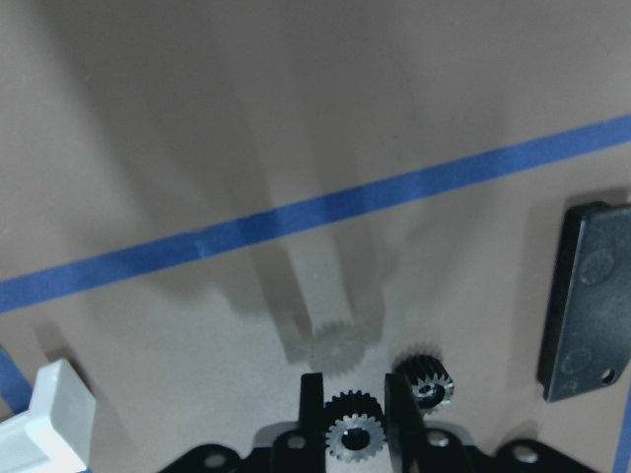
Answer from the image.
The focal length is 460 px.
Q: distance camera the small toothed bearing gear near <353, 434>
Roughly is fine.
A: 154mm
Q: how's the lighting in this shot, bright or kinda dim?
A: kinda dim, with soft shadows
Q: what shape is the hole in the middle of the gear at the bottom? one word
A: round
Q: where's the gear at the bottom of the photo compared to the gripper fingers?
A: it's between the two black gripper fingers.
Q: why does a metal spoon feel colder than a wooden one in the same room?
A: metal conducts heat away from your hand faster than wood does.
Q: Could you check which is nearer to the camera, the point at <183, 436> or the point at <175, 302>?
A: The point at <175, 302>
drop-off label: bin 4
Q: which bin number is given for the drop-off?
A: bin 4
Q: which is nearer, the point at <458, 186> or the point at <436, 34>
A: The point at <436, 34>
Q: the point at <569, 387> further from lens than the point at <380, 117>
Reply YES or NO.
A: YES
